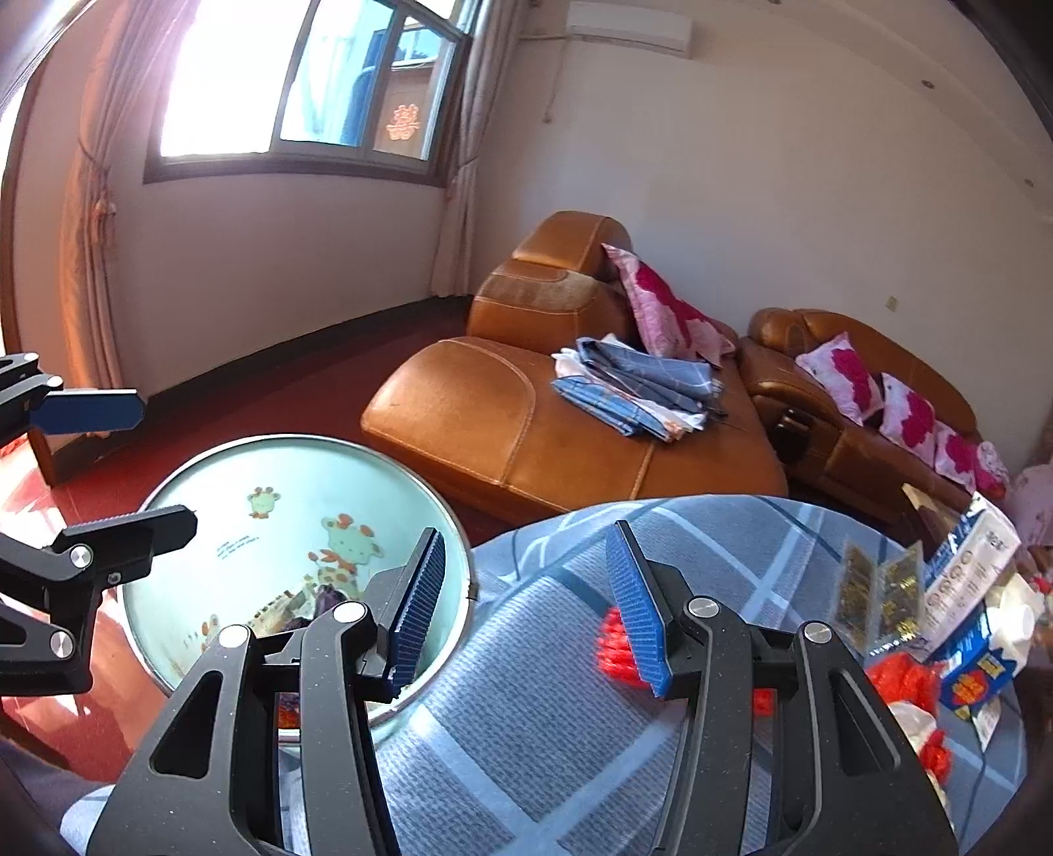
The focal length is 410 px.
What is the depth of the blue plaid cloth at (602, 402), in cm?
91.3
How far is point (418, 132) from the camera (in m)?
1.859
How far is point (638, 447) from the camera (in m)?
0.810
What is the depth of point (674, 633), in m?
0.071
